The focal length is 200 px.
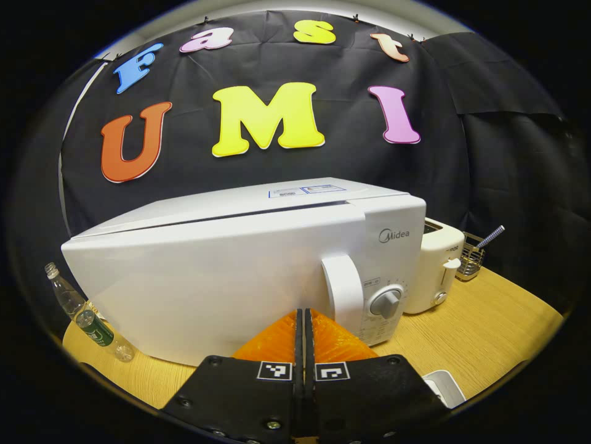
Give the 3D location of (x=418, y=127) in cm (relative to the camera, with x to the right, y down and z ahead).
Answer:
(46.3, -41.5, 56.3)

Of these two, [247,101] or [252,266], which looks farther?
[247,101]

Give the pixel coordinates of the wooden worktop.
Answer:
(490, 320)

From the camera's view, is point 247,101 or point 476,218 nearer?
point 247,101

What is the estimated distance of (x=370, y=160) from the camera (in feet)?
1.921

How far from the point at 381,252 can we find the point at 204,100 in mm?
682

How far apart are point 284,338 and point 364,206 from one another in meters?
0.116

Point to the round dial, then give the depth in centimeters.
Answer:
(386, 303), 15.9 centimeters

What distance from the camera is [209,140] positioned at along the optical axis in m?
0.506

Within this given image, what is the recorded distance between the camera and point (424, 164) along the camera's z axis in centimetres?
59.3

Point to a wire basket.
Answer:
[471, 258]

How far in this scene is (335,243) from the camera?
0.438ft

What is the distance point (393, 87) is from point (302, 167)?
0.546 m

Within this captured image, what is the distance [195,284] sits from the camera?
12.4 centimetres

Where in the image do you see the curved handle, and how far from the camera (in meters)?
[343,290], 0.118 meters

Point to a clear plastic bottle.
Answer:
(87, 314)

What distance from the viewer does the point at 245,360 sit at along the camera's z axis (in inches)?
2.61

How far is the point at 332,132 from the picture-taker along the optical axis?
0.563 meters

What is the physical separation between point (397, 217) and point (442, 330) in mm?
257

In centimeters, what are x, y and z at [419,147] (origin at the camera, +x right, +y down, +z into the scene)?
(45.6, -32.0, 57.9)

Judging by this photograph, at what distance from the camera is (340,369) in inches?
2.31

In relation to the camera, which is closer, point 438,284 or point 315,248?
point 315,248

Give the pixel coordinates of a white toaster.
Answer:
[440,264]
